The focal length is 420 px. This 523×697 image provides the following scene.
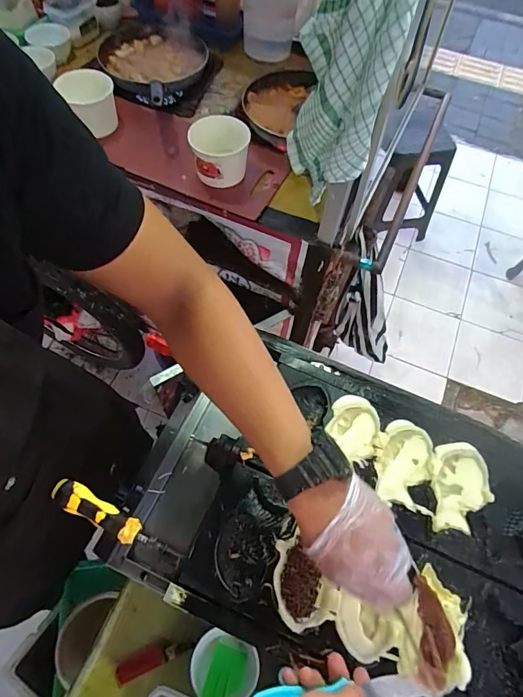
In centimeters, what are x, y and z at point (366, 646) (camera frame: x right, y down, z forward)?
(11.9, 33.8, 47.1)

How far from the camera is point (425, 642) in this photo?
458 mm

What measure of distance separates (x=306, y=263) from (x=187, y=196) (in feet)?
0.831

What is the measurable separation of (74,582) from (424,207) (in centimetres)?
189.3

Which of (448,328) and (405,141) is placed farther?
(448,328)

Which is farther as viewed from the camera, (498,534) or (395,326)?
(395,326)

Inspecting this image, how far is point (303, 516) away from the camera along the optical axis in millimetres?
393

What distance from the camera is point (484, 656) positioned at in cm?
47.6

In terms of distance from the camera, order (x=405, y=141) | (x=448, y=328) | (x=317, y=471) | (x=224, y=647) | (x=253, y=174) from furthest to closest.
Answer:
(x=448, y=328), (x=405, y=141), (x=253, y=174), (x=224, y=647), (x=317, y=471)

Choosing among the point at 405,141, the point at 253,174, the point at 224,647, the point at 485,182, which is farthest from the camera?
the point at 485,182

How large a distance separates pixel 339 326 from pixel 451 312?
2.331ft

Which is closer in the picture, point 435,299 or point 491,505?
point 491,505

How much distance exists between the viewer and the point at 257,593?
19.15 inches

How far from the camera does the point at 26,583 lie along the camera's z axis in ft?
2.412

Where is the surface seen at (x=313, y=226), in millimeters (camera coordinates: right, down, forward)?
(92, -218, 741)

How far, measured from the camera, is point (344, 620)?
1.572 ft

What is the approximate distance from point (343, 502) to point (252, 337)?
18.3 cm

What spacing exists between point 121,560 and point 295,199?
0.648 m

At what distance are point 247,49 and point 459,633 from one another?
1.184 m

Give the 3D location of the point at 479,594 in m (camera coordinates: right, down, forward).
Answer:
(0.264, 0.299, 0.504)

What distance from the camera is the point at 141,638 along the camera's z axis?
2.017ft

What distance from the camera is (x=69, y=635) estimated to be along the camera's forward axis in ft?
2.375

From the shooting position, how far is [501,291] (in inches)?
72.16
